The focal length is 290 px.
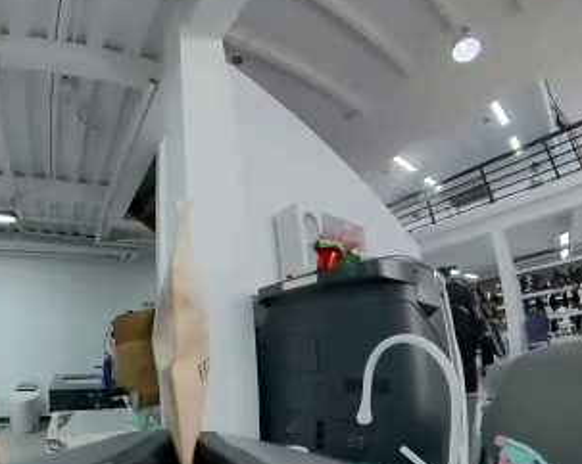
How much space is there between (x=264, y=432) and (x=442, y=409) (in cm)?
59.4

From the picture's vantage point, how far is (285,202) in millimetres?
2696

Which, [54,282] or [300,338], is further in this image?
[54,282]

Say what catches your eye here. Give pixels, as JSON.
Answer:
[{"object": "faucet", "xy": [458, 413]}]

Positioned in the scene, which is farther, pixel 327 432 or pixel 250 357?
pixel 250 357

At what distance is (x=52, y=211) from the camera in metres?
3.030

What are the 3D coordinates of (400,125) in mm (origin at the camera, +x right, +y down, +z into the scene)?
(2417, -2299, 6512)

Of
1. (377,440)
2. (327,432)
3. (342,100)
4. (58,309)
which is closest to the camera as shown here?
(377,440)

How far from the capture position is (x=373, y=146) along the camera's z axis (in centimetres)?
693.9

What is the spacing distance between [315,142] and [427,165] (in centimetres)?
398.9

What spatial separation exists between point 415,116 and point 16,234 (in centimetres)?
775.2

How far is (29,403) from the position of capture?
2223 mm

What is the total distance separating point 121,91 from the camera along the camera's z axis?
1.890 m

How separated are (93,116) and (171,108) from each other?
54.73 inches

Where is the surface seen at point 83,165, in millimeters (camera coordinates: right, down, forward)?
(-2071, -788, 2509)

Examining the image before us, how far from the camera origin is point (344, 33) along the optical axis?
5.312 metres

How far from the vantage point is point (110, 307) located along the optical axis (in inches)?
147.30

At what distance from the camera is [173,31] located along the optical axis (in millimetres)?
1391
